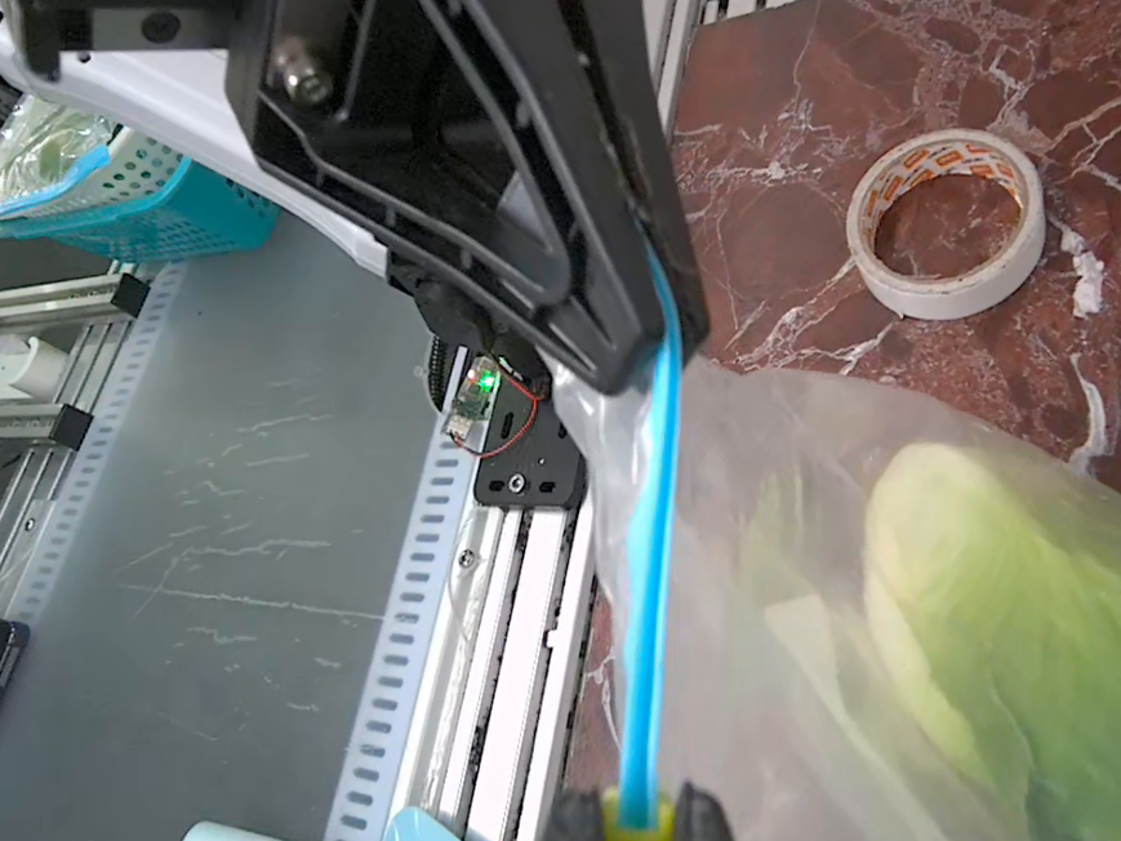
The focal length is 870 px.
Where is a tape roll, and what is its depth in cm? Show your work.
Pixel: (944, 154)
Endpoints: (934, 132), (955, 317)
Size in pixels = sqrt((955 - 934)**2 + (317 - 132)**2) = 186 px
Actual size ~ 9.7 cm
Distance = focal length * actual size / size in pixels = 870 * 9.7 / 186 = 45.4 cm
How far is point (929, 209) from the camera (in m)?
0.47
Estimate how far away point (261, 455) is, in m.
0.61
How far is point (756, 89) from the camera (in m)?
0.56
